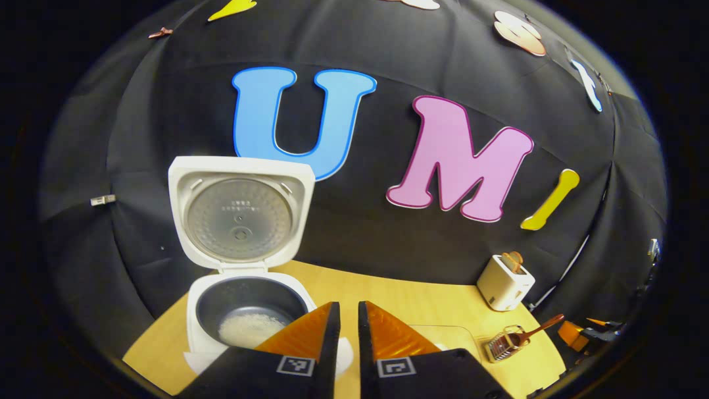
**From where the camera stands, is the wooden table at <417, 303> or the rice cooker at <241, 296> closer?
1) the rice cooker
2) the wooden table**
1)

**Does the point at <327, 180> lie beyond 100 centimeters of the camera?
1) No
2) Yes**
1)

